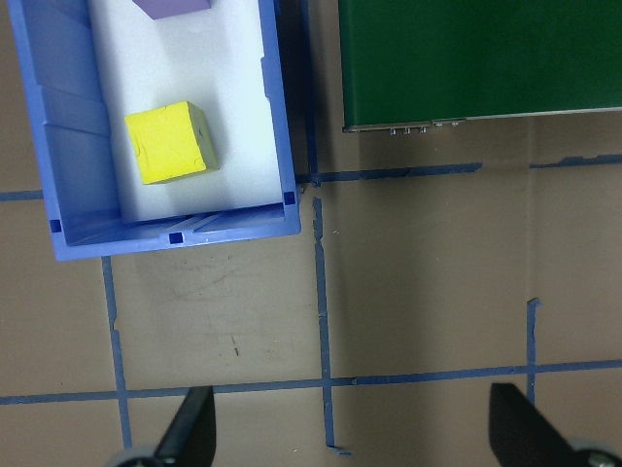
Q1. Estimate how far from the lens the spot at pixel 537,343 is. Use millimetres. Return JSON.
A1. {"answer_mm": 521}

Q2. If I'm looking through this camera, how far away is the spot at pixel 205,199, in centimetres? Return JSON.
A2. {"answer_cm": 46.8}

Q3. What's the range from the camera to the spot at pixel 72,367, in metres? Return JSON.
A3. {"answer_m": 0.529}

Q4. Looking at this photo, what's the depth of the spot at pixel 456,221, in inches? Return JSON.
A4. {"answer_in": 19.7}

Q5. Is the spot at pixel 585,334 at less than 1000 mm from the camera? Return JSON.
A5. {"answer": true}

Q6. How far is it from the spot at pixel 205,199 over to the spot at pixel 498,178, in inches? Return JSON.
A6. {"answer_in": 12.5}

